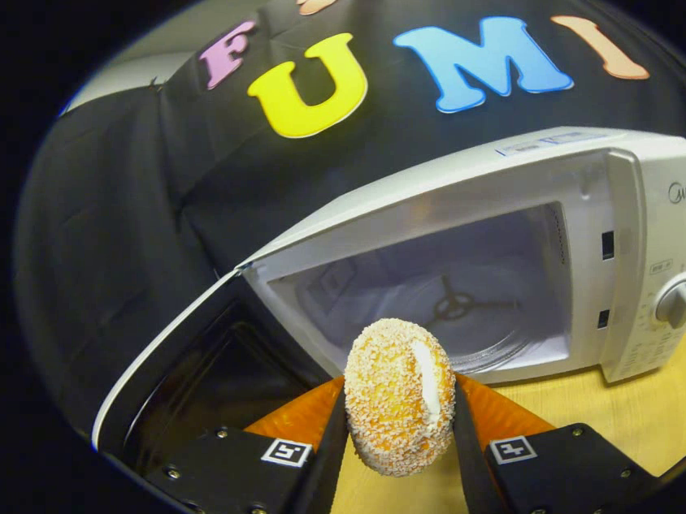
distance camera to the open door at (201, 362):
163 mm.
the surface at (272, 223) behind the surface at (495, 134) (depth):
325 mm.
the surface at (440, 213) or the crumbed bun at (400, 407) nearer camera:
The crumbed bun at (400, 407).
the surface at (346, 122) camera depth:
524 mm.
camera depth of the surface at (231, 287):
217 mm.
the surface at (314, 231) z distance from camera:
189 mm.
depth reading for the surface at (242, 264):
244 mm.
